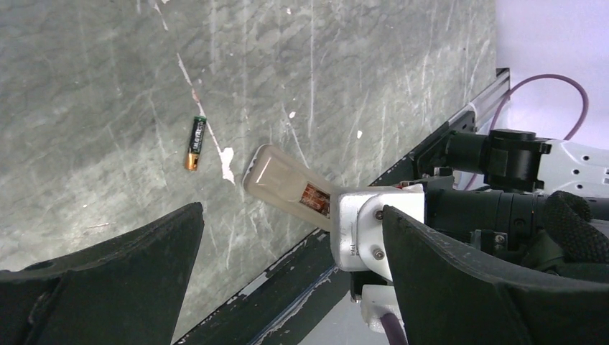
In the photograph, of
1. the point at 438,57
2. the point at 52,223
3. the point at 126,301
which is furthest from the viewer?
the point at 438,57

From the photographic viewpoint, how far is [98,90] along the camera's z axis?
8.04 inches

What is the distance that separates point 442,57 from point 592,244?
1.362 feet

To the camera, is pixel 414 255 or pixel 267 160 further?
pixel 267 160

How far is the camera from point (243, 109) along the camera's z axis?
0.275 metres

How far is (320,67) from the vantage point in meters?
0.322

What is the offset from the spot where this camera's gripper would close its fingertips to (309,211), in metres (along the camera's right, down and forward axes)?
(0.012, 0.021, 0.172)

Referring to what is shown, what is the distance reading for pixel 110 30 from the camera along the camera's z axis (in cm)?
20.2

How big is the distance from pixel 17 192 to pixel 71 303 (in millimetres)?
175

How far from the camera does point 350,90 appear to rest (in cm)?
35.7

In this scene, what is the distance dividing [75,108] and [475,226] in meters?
0.266

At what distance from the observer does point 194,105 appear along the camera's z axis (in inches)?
9.71

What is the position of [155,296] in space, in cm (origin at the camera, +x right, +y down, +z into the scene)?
(-5.0, 4.1, 10.3)

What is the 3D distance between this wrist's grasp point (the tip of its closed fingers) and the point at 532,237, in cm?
13.6

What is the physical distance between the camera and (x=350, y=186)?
1.268 feet

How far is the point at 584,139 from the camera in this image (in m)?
0.622

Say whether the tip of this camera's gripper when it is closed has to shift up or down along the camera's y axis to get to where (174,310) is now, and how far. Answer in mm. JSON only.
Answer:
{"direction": "down", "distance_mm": 35}

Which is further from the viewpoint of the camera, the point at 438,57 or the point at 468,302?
the point at 438,57

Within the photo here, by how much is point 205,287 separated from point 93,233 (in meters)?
0.107

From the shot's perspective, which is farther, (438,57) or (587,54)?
(587,54)

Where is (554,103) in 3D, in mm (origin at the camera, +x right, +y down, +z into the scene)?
(515, -146, 628)

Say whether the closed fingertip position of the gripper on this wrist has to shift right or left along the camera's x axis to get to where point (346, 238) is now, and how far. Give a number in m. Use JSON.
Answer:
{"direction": "right", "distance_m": 0.027}

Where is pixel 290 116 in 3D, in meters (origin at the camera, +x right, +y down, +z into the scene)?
(-0.013, -0.057, 0.309)

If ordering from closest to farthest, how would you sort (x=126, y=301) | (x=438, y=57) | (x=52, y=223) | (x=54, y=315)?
(x=54, y=315) → (x=126, y=301) → (x=52, y=223) → (x=438, y=57)

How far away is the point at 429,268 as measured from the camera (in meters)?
0.094

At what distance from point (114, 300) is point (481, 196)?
20.7cm

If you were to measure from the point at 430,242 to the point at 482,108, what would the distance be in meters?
0.612
